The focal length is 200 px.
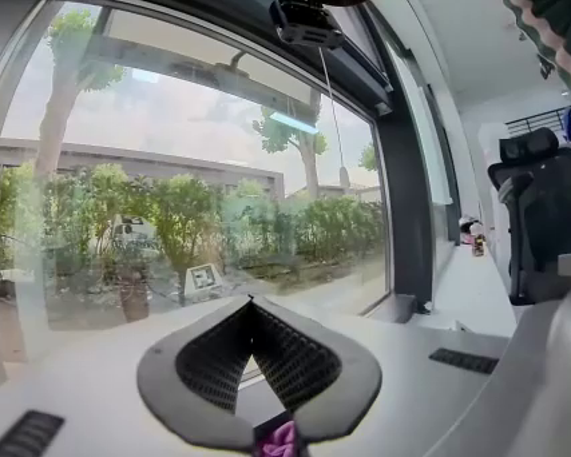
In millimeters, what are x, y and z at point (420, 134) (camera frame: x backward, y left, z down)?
(-566, -447, -284)

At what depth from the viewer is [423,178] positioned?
532 millimetres

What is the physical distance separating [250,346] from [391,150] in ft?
2.220

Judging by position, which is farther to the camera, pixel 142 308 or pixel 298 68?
pixel 298 68

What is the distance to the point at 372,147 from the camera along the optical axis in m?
0.600

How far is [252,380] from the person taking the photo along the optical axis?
0.261 meters

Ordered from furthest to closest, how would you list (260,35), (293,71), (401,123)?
(401,123)
(293,71)
(260,35)

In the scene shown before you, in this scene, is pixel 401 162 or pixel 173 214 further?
pixel 401 162

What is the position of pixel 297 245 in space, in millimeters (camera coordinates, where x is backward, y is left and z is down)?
(-359, -21, 29)

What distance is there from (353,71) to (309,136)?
20.7cm

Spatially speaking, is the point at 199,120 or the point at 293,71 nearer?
the point at 199,120

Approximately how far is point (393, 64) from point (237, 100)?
0.622m

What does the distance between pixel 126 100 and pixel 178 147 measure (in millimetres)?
91

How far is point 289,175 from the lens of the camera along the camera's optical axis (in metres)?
0.348

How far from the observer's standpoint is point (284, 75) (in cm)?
34.4

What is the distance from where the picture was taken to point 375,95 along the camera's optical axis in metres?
0.485

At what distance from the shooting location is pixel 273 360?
3.66 inches

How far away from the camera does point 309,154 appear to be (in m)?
0.387

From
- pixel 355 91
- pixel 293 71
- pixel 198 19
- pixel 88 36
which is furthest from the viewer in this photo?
pixel 355 91

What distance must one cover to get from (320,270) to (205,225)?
9.76 inches

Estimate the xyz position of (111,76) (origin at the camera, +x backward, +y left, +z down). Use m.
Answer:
(-0.145, 0.207, -0.183)

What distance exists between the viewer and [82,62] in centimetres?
11.5

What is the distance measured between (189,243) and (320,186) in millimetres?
279
